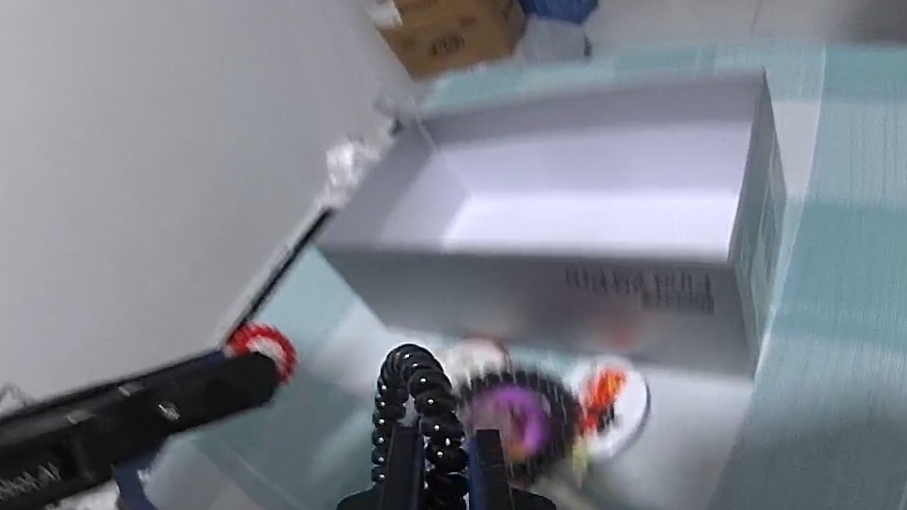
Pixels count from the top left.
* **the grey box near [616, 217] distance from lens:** 258 mm
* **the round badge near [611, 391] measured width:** 25 mm
